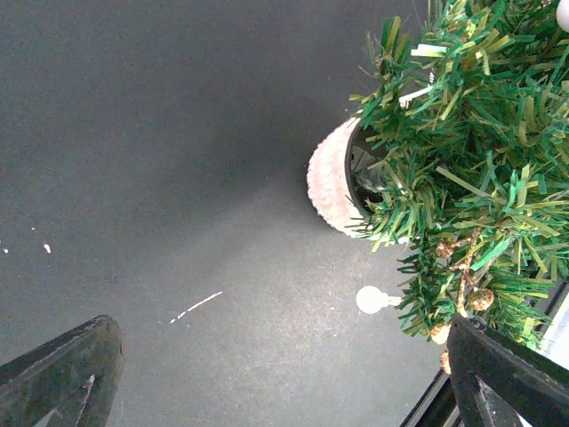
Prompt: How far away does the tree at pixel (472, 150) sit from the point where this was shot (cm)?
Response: About 12.5 cm

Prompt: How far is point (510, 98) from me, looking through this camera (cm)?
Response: About 10.1 cm

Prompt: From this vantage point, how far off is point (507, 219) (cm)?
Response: About 10.1 cm

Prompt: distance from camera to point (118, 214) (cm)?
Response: About 23.2 cm

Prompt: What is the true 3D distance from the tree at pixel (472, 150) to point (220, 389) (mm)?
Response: About 229 mm

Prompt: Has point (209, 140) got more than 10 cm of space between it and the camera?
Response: Yes

